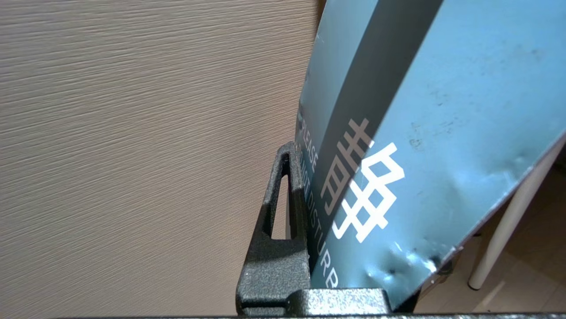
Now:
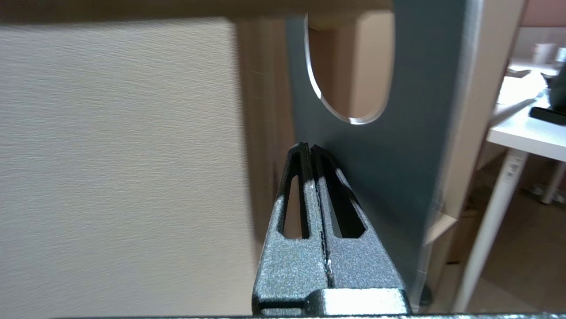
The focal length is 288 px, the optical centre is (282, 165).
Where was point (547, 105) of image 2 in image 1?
out of view
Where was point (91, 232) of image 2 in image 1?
[166, 183]
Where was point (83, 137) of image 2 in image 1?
[163, 81]
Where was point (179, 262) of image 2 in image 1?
[241, 218]
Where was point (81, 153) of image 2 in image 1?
[160, 99]
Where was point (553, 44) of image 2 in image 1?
out of view
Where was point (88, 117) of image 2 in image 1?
[168, 59]
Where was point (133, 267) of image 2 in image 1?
[201, 221]
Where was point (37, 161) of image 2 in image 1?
[120, 105]
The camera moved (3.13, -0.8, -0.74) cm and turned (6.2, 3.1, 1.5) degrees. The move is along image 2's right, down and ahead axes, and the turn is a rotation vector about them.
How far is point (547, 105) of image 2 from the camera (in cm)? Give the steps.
Match in image 1: out of view, so can't triangulate
Estimated depth ≈ 74.4 cm
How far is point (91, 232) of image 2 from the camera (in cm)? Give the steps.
Match in image 1: (166, 183)
Lens distortion: small
With the camera's turn undone = (166, 183) rotated by (-6.2, -3.1, -1.5) degrees = (147, 219)
Disparity in x = 147 - 91 = 56 px
Pixels from centre = 147 - 282 = -135 px
Depth = (focal length · move right - pixels from centre · move ahead) / disparity = (288 · 3.13 - (-135) · (-0.74)) / 56 = (901.44 - 99.9) / 56 = 801.54 / 56 = 14.3 cm
